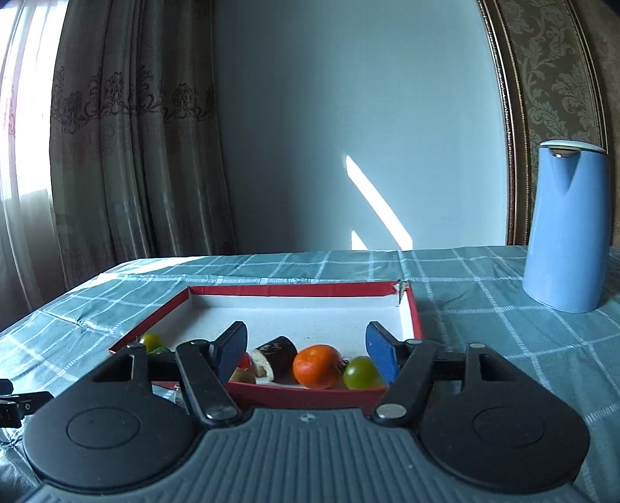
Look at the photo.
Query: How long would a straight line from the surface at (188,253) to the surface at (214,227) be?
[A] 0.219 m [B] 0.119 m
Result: [A]
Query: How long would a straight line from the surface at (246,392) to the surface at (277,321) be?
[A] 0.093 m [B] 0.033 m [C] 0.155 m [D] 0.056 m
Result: [C]
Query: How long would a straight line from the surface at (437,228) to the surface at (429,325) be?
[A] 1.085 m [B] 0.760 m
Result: [B]
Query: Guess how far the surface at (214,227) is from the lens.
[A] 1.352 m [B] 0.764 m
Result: [A]
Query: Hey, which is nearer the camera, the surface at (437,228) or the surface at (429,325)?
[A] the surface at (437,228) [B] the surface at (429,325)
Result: [B]
